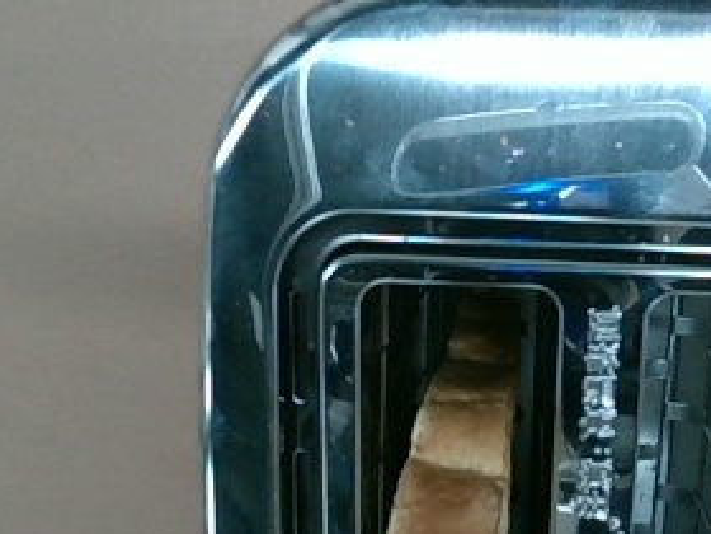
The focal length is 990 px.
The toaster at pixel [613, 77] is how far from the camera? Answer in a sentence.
The distance from the camera to the toaster at pixel [613, 77] is 162 mm.
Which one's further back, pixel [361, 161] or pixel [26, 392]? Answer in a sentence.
Checking pixel [361, 161] against pixel [26, 392], the farther from the camera turns out to be pixel [26, 392].
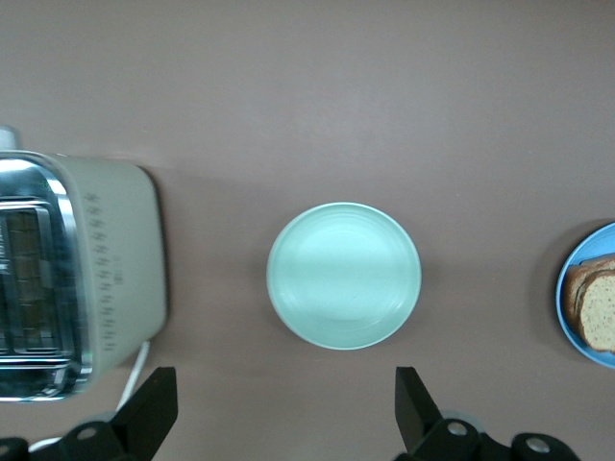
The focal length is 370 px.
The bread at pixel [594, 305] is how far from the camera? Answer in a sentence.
The distance from the camera to the bread at pixel [594, 305] is 450 mm.
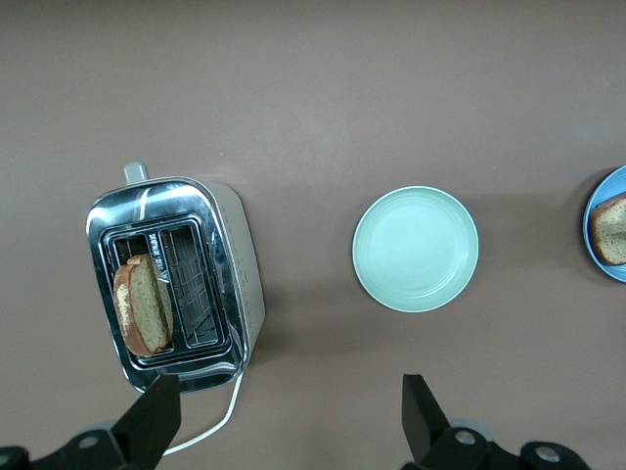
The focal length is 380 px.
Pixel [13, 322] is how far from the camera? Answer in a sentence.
The distance from the camera to pixel [13, 322] is 610 mm.
